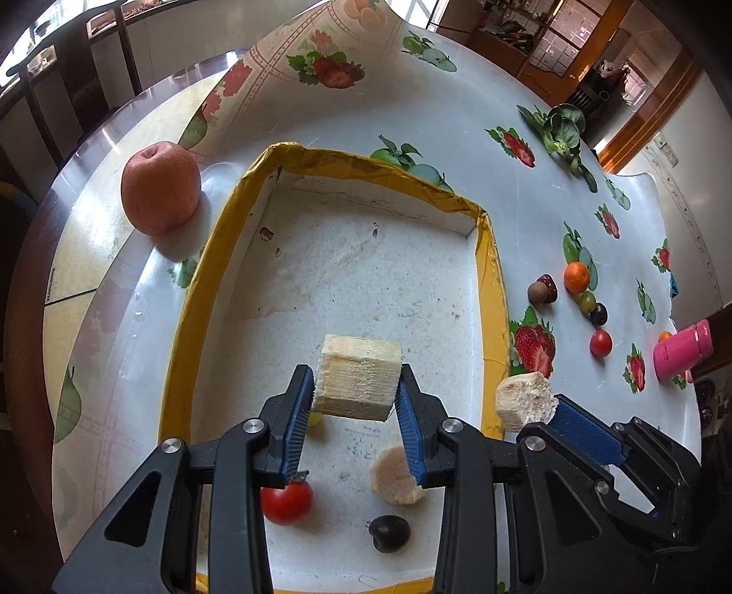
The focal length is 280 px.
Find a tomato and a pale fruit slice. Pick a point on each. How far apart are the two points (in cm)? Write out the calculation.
Tomato: pixel (283, 506), depth ≈ 11.5 cm
Pale fruit slice: pixel (359, 372), depth ≈ 10.3 cm
Difference across the image ≈ 9.0 cm
Depth difference = 11.5 - 10.3 = 1.2 cm
Distance = √(difference across the image² + depth difference²) = √(9.0² + 1.2²) = 9.1 cm
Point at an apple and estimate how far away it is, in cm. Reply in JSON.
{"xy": [161, 178], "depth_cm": 14.7}
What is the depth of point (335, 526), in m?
0.134
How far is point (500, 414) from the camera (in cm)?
11.3
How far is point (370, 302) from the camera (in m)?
0.198
